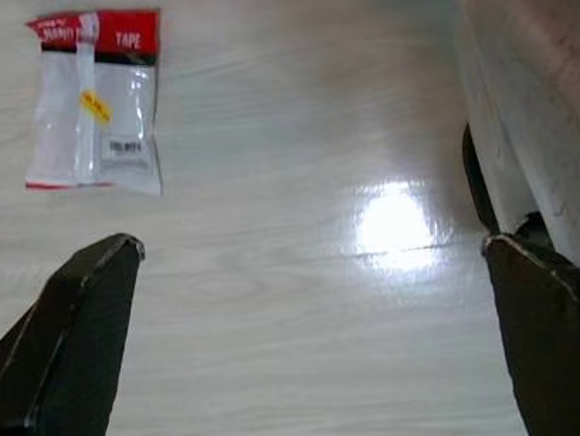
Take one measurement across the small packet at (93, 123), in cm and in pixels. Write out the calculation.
Real size: about 15.5 cm
Endpoints: (93, 12), (93, 185)
Apparent size = 185 - 12 = 173 px
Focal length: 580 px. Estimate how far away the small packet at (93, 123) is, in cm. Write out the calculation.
Depth = focal length * real size / apparent size = 580 * 15.5 / 173 = 52.0 cm
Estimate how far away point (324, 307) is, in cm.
54.3
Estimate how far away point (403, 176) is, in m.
0.504
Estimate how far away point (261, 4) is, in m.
0.487
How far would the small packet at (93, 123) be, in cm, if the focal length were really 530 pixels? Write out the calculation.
Depth = focal length * real size / apparent size = 530 * 15.5 / 173 = 47.5 cm
